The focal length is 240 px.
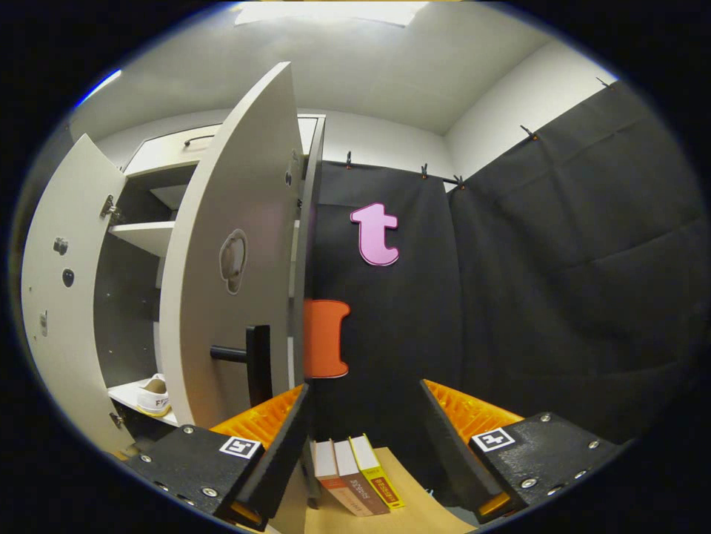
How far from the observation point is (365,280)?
2.823 ft

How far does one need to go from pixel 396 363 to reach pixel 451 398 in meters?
0.73

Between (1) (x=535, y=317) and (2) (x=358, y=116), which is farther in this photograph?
(2) (x=358, y=116)

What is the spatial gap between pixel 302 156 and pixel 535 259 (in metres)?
0.75

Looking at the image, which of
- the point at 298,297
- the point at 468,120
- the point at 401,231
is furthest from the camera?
the point at 468,120

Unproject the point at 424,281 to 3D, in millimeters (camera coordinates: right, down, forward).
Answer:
(265, 62, 875)

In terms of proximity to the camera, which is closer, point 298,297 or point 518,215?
point 298,297

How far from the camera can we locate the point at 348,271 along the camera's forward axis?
86.1 cm

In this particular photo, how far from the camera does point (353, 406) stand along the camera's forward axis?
0.70m

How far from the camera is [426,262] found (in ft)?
2.96

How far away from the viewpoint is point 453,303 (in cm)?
84.8

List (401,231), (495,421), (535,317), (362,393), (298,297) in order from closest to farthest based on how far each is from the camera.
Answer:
(495,421) < (298,297) < (535,317) < (362,393) < (401,231)

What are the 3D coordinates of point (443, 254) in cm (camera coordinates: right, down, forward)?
(35.7, -5.8, 91.5)

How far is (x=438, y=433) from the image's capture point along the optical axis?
0.279 feet

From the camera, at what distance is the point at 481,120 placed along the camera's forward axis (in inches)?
52.99

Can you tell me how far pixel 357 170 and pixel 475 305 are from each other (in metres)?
0.84

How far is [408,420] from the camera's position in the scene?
2.262ft

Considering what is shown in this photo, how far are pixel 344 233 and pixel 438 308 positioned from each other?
0.48m

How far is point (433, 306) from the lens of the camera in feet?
2.77

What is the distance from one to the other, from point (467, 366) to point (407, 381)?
24.6 cm

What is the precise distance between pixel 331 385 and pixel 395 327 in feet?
1.08

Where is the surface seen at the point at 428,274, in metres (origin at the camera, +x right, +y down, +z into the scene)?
(0.283, 0.033, 0.885)

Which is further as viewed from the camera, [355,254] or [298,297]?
[355,254]
